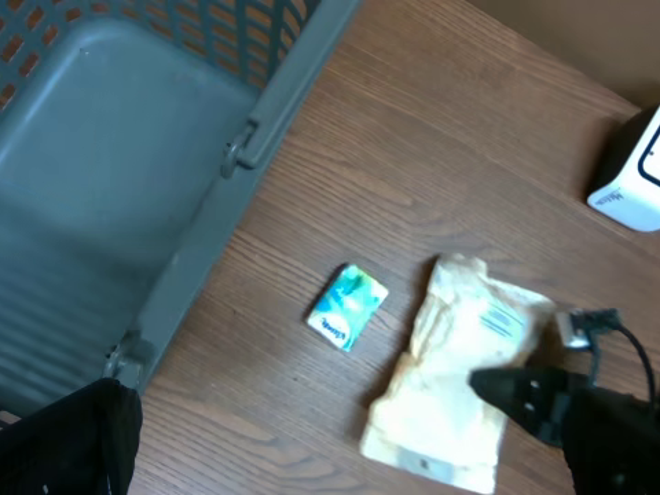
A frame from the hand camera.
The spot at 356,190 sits 19.1 inches from the camera.
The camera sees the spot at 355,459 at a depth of 17.6 inches.
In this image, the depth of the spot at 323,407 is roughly 17.7 inches.
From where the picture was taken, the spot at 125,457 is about 3.8 inches away.
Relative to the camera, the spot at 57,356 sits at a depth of 16.2 inches.
